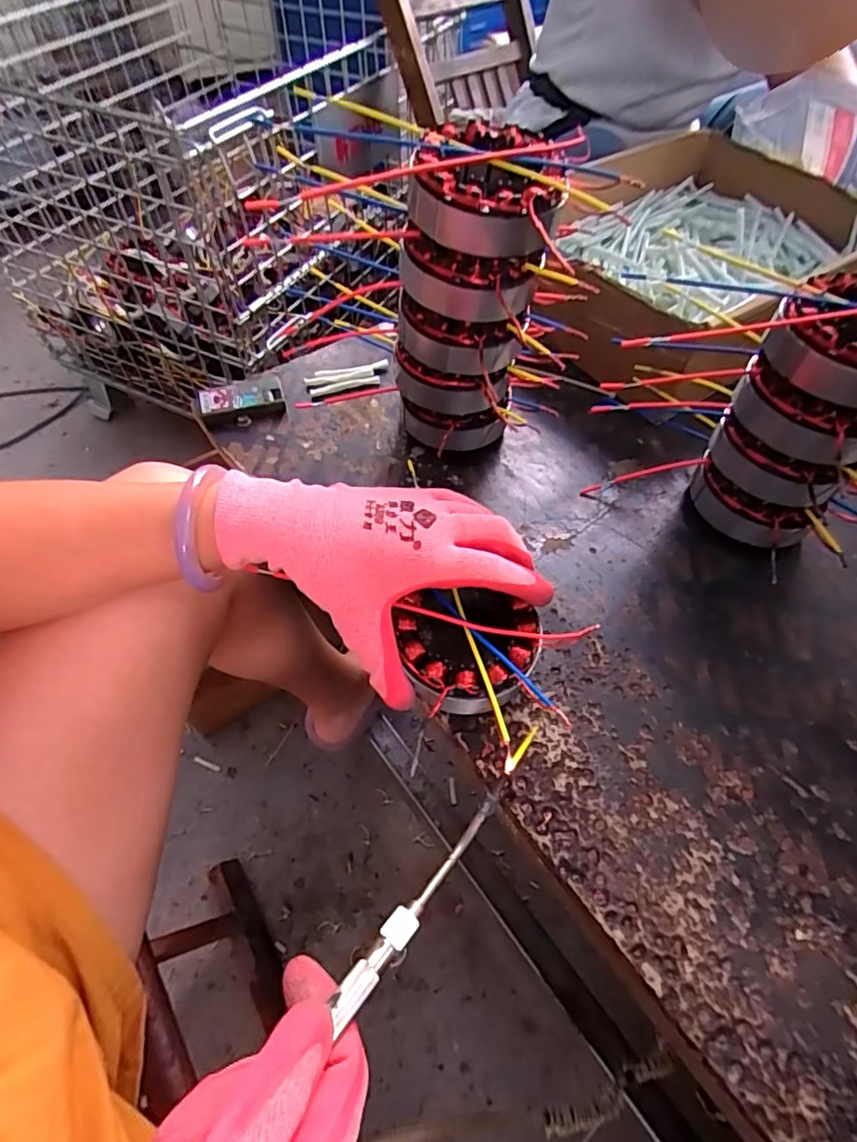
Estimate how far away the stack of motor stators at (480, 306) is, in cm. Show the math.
Endpoints: (499, 126), (438, 454)
Actual span ≈ 22.7 cm
Apparent span = sqrt((499 - 438)^2 + (454 - 126)^2) = 334 px
Focal length ≈ 560 px
Depth = focal length * actual span / apparent span = 560 * 22.7 / 334 = 38.1 cm
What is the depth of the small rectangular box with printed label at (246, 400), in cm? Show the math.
Endpoints: (196, 409), (283, 394)
Actual span ≈ 7.3 cm
Apparent span = sqrt((283 - 196)^2 + (409 - 394)^2) = 88 px
Depth = focal length * actual span / apparent span = 560 * 7.3 / 88 = 46.5 cm
